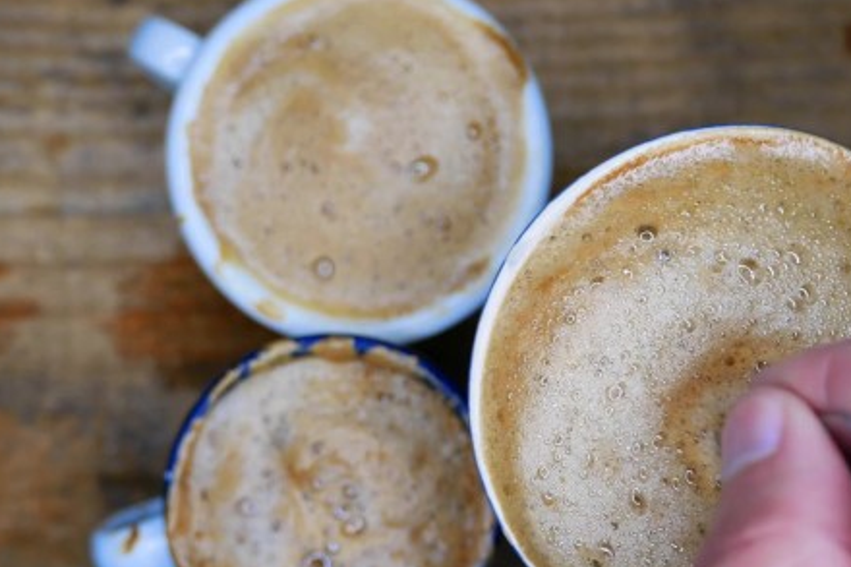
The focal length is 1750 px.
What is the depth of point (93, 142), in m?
0.395
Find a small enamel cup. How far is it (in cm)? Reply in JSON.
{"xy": [200, 237], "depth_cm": 36.3}
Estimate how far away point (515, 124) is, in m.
0.365
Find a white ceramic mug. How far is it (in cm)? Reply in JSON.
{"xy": [540, 235], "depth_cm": 29.9}
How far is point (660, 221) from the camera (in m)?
0.302
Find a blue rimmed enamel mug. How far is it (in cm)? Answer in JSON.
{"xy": [147, 521], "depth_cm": 35.6}
